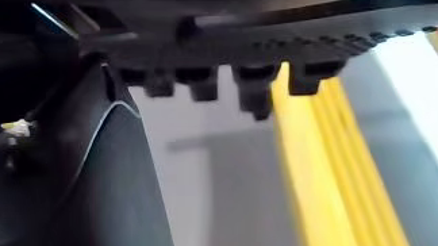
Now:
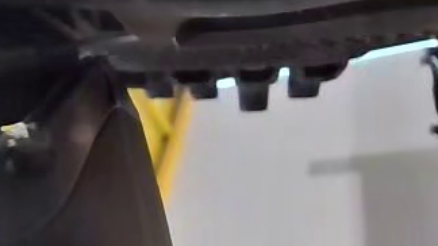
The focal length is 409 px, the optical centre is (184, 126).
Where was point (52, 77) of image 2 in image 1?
on the gripper
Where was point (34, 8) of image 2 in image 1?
on the gripper
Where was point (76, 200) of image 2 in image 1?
on the gripper
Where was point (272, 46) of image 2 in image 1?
on the gripper
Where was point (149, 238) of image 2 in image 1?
on the gripper
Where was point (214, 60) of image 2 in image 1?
on the gripper
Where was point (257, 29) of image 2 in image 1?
on the gripper
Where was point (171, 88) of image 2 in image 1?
on the gripper
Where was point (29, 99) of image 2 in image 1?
on the gripper
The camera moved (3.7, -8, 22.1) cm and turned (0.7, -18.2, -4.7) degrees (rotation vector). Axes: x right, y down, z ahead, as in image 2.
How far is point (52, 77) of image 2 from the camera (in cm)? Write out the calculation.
In image 1: it moves with the camera, so can't triangulate
Depth ~ 6.9 cm
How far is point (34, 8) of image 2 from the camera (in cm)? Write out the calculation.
In image 1: it moves with the camera, so can't triangulate
Depth ~ 6.5 cm
